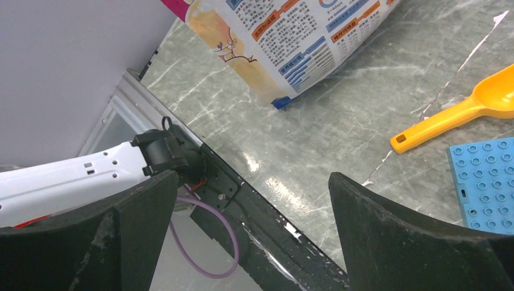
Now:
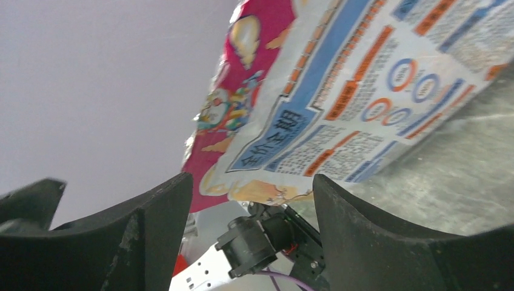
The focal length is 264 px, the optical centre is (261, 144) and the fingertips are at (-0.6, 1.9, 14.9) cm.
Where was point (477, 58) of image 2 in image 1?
out of view
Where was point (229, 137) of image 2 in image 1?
out of view
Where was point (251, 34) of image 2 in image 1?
out of view
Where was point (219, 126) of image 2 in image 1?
out of view
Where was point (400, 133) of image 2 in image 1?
[329, 26]
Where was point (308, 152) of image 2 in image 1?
[264, 5]
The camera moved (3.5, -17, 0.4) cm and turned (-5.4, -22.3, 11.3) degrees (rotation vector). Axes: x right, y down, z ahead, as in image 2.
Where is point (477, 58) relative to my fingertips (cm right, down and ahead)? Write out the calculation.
Match in image 1: out of view, so can't triangulate
Depth: about 19.9 cm
Right of the camera: about 16.6 cm
Down from the camera: about -6.6 cm
From the fingertips = (right, down, depth) - fingertips = (16.6, -6.6, 19.9) - (-0.6, 1.9, 14.9) = (17.2, -8.5, 5.0) cm
Between the fingers? no
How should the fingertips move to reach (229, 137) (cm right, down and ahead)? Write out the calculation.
Match in image 1: out of view, so can't triangulate
Depth: about 17.5 cm
Right of the camera = (x - centre x) * depth / focal length = (229 - 261) * 17.5 / 264 = -2.1 cm
Down from the camera = (y - centre y) * depth / focal length = (137 - 144) * 17.5 / 264 = -0.5 cm
From the fingertips = (right, down, depth) - fingertips = (-2.1, -0.5, 17.5) - (-0.6, 1.9, 14.9) = (-1.5, -2.4, 2.6) cm
Between the fingers? no
